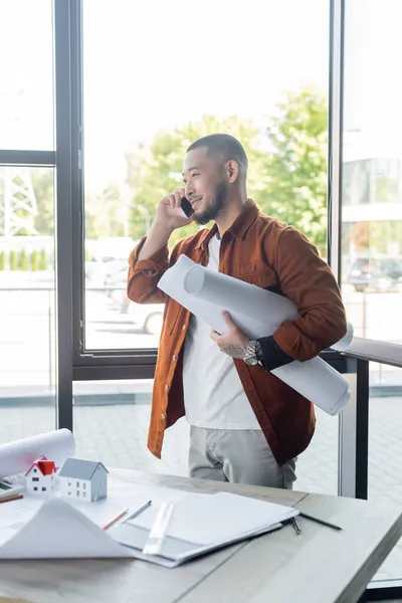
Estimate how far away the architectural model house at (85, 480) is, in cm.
152.2
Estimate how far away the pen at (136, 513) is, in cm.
144.5
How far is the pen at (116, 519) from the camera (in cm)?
141.1
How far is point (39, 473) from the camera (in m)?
1.567
